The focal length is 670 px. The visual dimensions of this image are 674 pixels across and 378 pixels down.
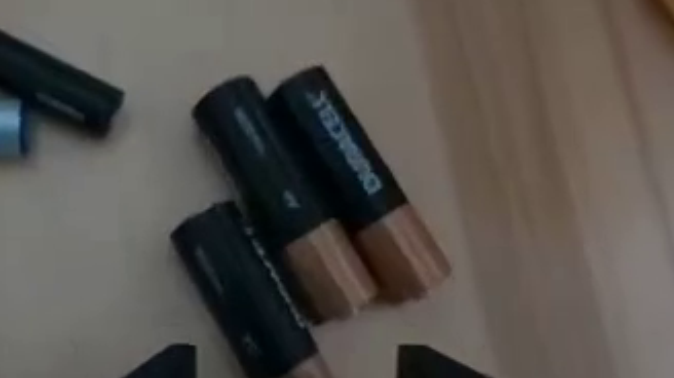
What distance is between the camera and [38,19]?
13.0 centimetres

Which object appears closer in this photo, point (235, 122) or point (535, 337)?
point (235, 122)

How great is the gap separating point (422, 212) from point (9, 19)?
0.303 feet

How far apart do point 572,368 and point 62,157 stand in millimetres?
112

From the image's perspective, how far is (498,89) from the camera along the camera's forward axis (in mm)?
160

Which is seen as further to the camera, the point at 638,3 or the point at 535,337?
the point at 638,3

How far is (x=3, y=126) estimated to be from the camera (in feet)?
0.370

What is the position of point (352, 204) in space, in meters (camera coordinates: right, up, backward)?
(0.002, -0.003, -0.126)

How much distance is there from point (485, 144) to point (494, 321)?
0.039 metres

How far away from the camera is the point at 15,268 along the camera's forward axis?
11.5 centimetres

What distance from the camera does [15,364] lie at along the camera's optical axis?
0.110 meters

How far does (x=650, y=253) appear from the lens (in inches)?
6.30

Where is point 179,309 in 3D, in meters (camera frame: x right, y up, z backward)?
(-0.030, -0.023, -0.123)

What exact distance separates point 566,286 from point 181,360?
0.091 meters

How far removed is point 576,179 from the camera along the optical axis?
160 mm

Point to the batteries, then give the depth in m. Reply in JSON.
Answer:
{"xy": [274, 216], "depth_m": 0.121}

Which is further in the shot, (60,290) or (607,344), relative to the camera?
(607,344)

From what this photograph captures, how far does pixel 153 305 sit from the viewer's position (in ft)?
0.398
